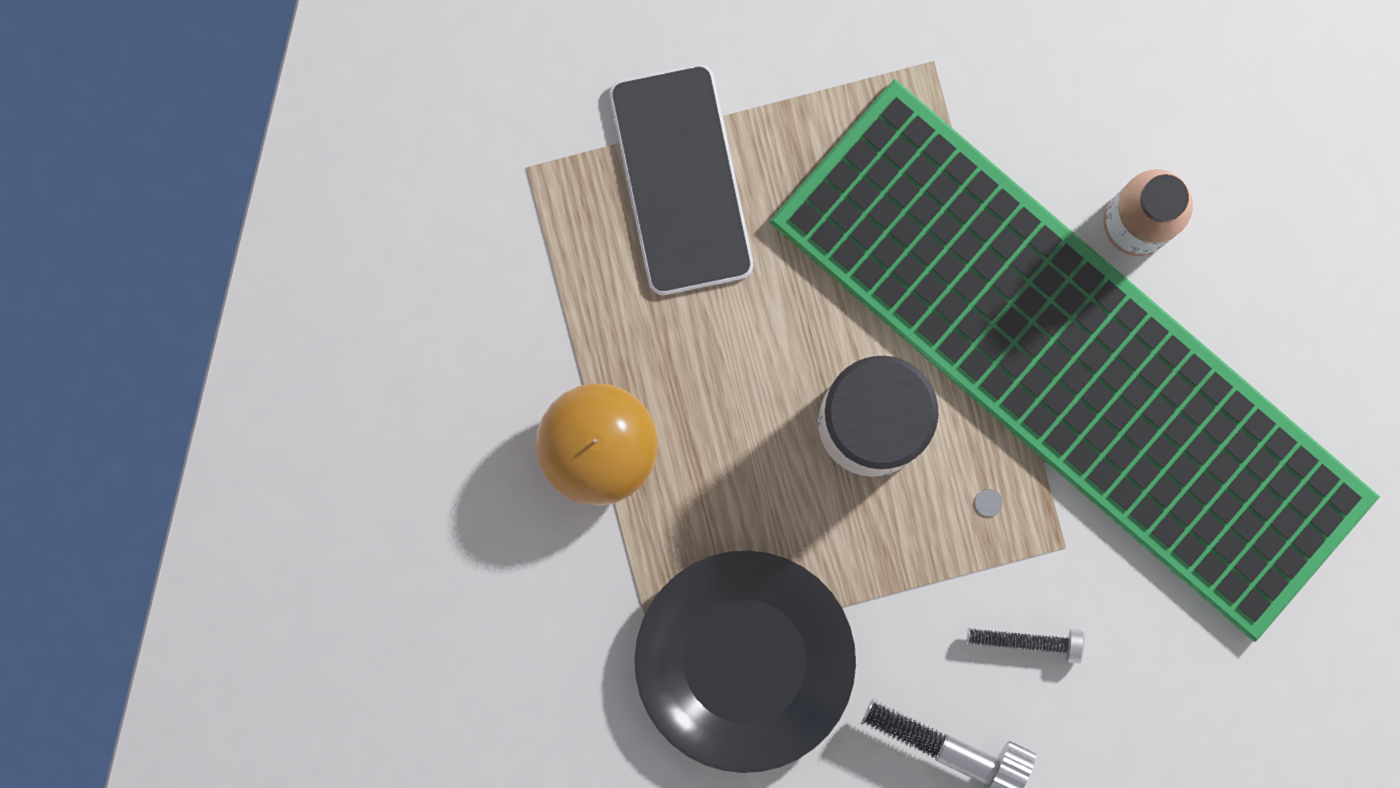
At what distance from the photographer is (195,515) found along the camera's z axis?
2.262m

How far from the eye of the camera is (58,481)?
3.094m

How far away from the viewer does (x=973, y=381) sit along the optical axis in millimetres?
2256

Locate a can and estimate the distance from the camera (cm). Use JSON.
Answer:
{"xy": [878, 416], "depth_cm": 215.8}

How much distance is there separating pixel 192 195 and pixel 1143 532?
119.2cm

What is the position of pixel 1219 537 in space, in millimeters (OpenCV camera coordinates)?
(350, 97, 2250)

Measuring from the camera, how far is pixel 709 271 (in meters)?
2.266

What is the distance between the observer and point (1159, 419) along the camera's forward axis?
88.67 inches

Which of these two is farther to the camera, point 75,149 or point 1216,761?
point 75,149

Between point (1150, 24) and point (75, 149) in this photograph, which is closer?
point (1150, 24)

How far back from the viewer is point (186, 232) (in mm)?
3111

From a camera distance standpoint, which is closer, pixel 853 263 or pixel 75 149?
pixel 853 263

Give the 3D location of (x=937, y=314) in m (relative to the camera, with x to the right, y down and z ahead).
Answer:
(0.161, -0.054, 2.259)

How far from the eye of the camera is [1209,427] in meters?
2.252

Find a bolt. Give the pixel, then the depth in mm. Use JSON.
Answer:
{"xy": [955, 750], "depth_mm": 2221}

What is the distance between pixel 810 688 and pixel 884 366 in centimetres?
23.8

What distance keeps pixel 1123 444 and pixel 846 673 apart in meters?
0.243

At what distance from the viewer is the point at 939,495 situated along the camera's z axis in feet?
7.430

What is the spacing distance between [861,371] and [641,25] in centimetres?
30.6
